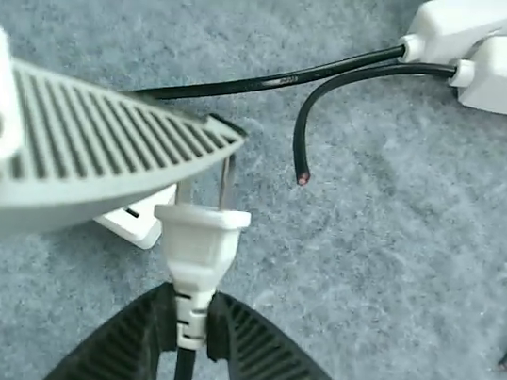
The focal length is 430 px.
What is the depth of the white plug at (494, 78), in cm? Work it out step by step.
Real span ≈ 3.1 cm
Opposite edges: (494, 37), (494, 111)
Apparent span = 111 - 37 = 74 px
Distance = focal length × real span / apparent span = 430 × 3.1 / 74 = 18.0 cm
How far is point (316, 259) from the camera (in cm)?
19.8
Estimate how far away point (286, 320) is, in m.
0.191
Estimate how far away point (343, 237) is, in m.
0.201
